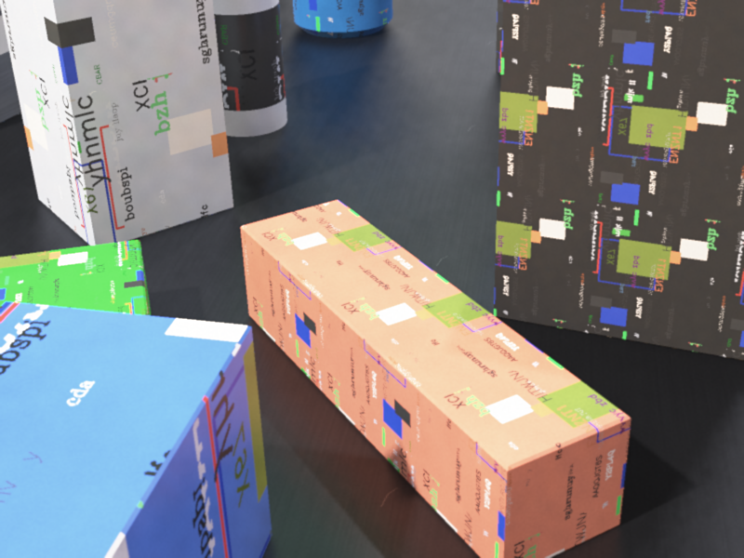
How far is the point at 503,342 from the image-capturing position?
34.0 centimetres

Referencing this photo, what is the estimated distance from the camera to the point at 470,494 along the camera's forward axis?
1.016ft

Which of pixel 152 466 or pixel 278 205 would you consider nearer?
pixel 152 466

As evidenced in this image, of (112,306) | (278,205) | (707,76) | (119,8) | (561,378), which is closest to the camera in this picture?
(561,378)

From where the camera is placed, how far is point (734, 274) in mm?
384

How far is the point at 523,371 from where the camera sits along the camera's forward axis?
32.6 cm

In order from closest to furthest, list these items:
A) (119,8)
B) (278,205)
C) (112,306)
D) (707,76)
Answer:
(707,76) → (112,306) → (119,8) → (278,205)

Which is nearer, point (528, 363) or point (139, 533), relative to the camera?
point (139, 533)

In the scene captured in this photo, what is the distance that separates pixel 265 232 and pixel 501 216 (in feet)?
0.29

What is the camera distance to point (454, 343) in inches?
13.39

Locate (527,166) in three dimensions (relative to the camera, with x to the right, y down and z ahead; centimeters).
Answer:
(5.6, -4.0, 39.4)

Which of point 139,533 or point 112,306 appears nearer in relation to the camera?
point 139,533

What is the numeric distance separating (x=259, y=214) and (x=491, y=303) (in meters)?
0.13

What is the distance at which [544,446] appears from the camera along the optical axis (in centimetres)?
29.4

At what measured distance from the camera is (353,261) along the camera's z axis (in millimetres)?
388

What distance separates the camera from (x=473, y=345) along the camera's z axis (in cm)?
33.9

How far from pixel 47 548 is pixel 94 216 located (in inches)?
11.08

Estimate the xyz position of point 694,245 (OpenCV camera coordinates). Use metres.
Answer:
(0.113, -0.012, 0.384)

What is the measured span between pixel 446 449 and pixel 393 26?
51.4 cm

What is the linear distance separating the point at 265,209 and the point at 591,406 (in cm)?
25.0

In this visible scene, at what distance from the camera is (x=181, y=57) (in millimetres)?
476

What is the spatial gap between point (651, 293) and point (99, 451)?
0.23 meters

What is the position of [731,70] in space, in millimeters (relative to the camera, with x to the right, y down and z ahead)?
(116, -67, 351)
